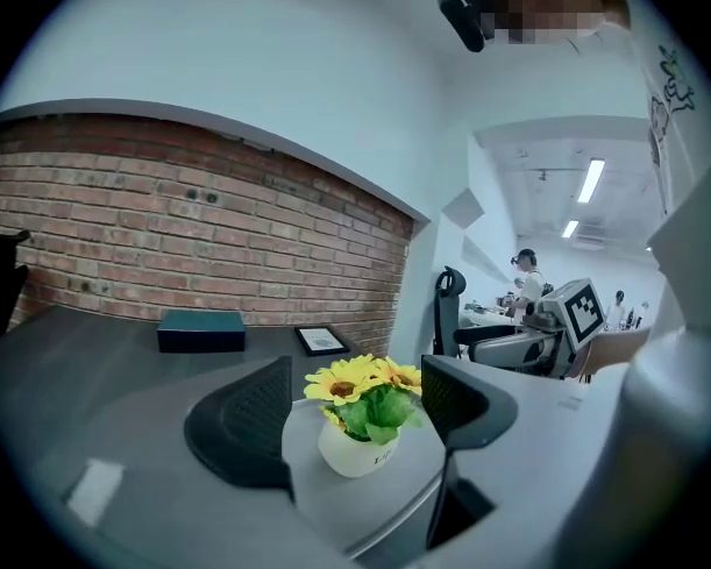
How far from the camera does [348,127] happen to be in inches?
21.03

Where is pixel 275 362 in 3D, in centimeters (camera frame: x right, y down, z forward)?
(-3.8, 3.7, 7.5)

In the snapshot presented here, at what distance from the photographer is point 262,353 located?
475 mm

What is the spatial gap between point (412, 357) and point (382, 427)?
945 mm

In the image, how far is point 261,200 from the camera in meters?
0.545

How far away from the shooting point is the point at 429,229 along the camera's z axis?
3.218ft

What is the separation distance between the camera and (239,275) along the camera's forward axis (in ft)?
1.820

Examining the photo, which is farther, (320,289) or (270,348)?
(320,289)

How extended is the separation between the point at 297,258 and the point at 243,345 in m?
0.372

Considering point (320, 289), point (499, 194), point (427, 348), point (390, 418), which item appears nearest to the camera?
point (390, 418)

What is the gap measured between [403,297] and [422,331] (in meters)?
0.244

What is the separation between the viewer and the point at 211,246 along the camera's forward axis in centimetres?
47.8

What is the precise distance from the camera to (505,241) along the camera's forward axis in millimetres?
2592

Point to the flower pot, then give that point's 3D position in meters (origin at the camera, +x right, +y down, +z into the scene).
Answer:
(362, 422), at (0.009, 0.174, 0.189)

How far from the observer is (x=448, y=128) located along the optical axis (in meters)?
0.851

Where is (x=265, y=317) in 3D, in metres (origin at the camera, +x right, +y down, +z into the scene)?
(-0.351, 0.130, 0.643)

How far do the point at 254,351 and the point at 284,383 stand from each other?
49.5 centimetres

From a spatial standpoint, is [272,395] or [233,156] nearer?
[272,395]
